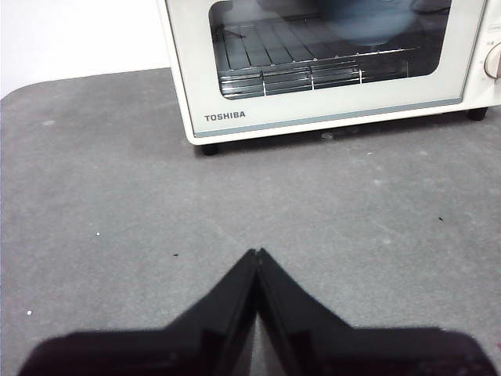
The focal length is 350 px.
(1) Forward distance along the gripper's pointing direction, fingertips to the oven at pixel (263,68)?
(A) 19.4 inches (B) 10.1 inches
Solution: B
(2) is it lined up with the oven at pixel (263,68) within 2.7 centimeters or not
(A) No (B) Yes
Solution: A
